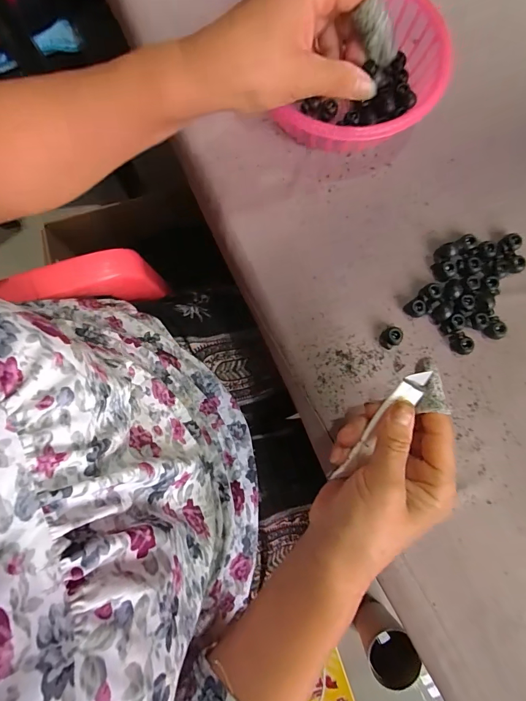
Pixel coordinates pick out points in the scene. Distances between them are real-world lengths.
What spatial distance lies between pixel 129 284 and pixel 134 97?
200 millimetres

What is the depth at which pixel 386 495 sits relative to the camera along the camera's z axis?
0.228 metres

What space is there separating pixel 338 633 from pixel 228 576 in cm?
15.4

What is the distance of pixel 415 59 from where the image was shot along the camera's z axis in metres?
0.361

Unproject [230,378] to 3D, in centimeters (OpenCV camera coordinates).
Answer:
(-3.6, 3.1, 42.1)

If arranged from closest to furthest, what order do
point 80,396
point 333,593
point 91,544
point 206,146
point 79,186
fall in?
point 91,544 < point 80,396 < point 333,593 < point 79,186 < point 206,146

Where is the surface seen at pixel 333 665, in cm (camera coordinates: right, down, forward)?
(12.3, 54.9, 66.9)

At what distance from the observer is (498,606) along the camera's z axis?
295 mm

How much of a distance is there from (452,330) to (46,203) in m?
0.353

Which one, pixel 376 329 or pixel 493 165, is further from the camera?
pixel 493 165

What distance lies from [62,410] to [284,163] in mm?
290

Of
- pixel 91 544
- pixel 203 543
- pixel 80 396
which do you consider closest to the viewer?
pixel 91 544

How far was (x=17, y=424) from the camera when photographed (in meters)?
0.173

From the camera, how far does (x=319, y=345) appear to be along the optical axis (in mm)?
327

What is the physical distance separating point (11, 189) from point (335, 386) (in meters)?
0.298

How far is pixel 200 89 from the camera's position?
242 millimetres

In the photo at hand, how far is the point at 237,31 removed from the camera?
0.741 ft

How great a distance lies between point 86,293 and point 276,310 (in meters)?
0.200

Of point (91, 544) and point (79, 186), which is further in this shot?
point (79, 186)

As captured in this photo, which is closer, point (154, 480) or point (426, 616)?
point (154, 480)

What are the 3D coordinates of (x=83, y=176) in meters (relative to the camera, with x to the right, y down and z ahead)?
(-0.140, -0.136, 0.299)

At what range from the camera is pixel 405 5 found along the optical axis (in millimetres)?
346

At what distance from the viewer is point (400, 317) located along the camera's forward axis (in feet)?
1.096
